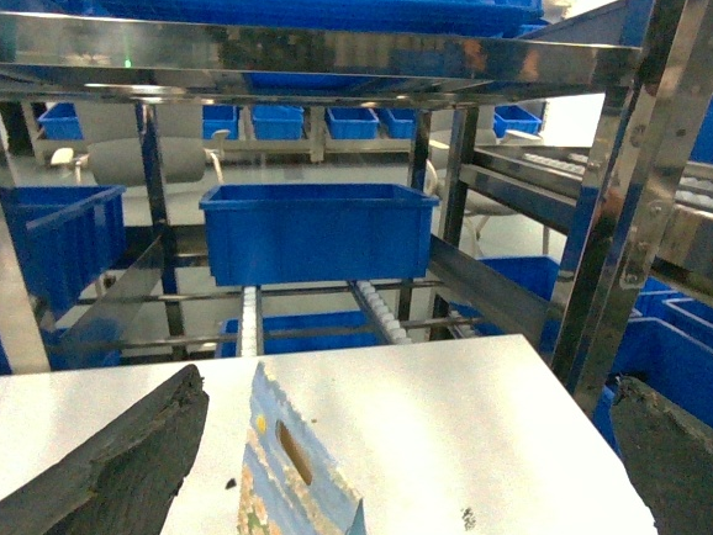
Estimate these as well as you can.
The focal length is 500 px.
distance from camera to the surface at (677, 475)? 8.0 cm
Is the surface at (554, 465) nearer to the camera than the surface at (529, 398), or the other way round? The surface at (554, 465)
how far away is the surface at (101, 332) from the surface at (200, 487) 45.0 cm
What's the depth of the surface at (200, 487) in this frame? 41.3 cm
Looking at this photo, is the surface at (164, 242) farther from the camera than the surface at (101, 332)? Yes
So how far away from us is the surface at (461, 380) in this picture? 56.2 cm
